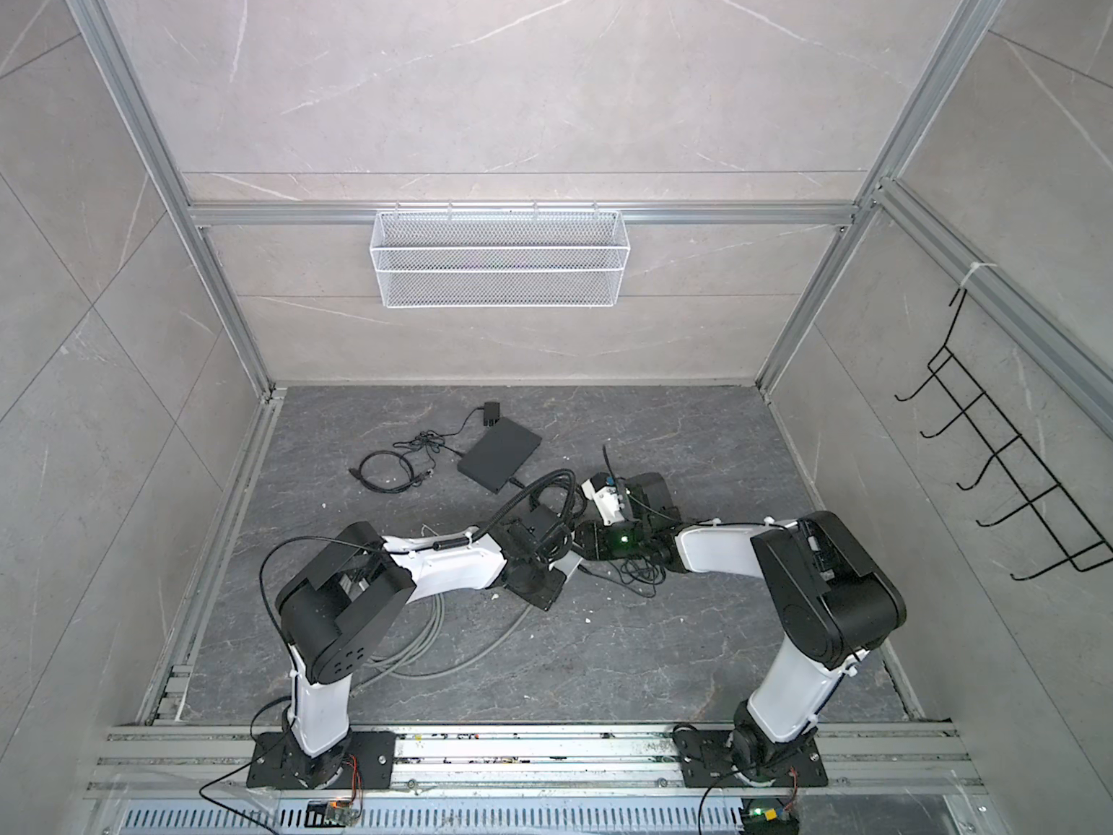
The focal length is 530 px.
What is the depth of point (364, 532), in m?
0.525
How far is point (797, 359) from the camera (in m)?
1.188
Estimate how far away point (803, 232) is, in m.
0.995
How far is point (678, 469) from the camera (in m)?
1.086
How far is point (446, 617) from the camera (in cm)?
88.6
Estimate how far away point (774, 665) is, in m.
0.596
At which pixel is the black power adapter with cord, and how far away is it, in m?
(491, 411), 1.172 m
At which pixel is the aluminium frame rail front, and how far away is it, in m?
(898, 755), 0.765 m
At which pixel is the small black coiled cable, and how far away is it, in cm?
(356, 471), 106.6 cm
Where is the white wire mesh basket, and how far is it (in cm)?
(546, 262), 90.9 cm
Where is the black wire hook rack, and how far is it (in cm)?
(946, 366), 77.6 cm
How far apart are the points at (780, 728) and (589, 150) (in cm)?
86.7
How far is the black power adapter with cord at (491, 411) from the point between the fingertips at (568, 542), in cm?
35.4
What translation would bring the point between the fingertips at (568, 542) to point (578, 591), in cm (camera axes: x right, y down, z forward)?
1.2, 7.9, -3.8
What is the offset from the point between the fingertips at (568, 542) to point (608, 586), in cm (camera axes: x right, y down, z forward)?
6.4, 7.0, -3.9
